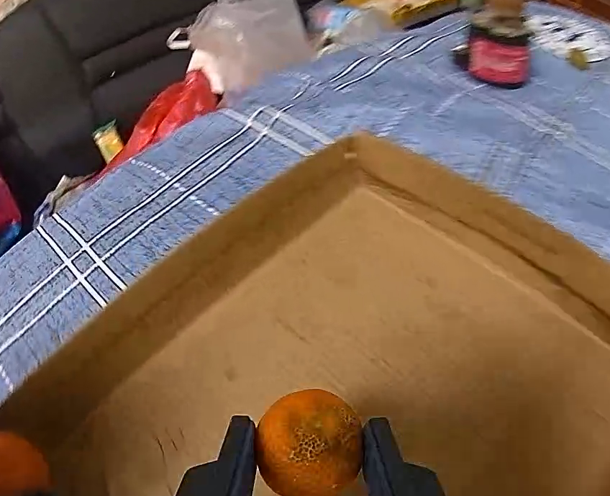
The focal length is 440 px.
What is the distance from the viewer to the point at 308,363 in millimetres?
186

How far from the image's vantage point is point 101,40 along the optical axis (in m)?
0.841

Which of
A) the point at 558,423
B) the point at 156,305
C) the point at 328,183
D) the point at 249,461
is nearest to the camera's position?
the point at 249,461

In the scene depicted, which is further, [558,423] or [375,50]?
[375,50]

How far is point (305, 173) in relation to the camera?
22.8 cm

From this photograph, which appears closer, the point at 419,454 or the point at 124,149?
the point at 419,454

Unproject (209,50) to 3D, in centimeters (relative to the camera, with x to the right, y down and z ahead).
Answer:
(-16.0, -34.3, 69.3)

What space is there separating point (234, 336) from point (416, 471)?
0.416ft

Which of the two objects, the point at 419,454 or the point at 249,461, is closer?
the point at 249,461

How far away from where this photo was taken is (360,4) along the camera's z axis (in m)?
1.005

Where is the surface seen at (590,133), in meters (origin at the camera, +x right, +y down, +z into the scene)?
(0.221, -0.098, 0.286)

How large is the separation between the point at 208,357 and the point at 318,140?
16.0 centimetres

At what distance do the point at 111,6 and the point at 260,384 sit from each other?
98.2 cm

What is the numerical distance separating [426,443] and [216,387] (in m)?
0.093

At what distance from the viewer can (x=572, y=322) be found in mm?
183

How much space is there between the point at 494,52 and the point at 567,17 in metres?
0.262

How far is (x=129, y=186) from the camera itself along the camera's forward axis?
27.8 centimetres

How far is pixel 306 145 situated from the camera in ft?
0.941

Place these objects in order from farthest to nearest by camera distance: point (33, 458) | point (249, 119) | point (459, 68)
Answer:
point (459, 68), point (249, 119), point (33, 458)

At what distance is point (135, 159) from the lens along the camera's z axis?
1.004ft

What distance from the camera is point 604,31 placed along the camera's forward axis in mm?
410

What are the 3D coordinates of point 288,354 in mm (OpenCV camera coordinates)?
(-7, 47, 191)

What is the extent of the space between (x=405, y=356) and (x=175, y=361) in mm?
106
